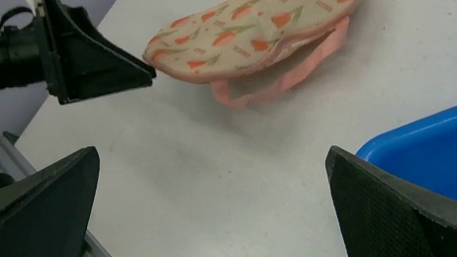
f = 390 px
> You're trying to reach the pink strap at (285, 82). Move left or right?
The answer is right.
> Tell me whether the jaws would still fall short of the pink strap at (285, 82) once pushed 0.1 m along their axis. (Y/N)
Y.
